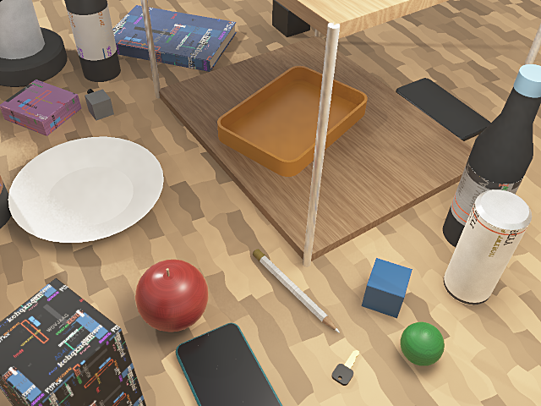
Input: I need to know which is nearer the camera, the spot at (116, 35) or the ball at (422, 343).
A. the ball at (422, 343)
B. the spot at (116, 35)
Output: A
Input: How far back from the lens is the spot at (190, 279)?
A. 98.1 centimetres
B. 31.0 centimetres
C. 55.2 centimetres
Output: C
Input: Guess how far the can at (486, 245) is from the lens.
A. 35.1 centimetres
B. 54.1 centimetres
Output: B
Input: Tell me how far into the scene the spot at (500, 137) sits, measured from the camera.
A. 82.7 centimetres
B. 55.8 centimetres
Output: B
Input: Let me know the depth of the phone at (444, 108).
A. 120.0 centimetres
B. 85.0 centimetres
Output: B
